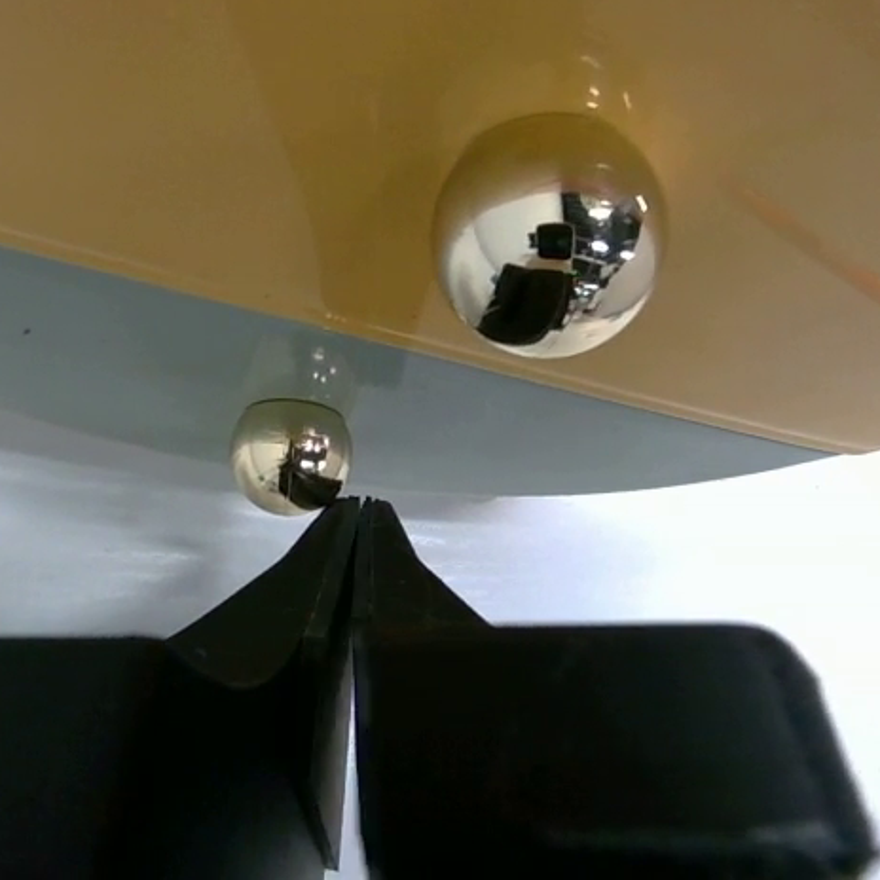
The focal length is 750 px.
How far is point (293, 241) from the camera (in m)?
0.091
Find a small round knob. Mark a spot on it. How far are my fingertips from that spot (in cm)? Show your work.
Where the fingertips would meet: pixel (354, 518), depth ≈ 14.9 cm
Small round knob: pixel (291, 454), depth ≈ 13.2 cm
Ahead = object depth − fingertip depth = 13.2 − 14.9 = -1.7 cm
Right of the fingertips ≈ -1.0 cm
Down from the fingertips ≈ -1.3 cm
Distance = √(ahead² + right² + down²) = √((-1.7)² + (-1.0)² + (-1.3)²) = 2.4 cm
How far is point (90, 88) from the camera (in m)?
0.071
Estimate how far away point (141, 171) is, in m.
0.081
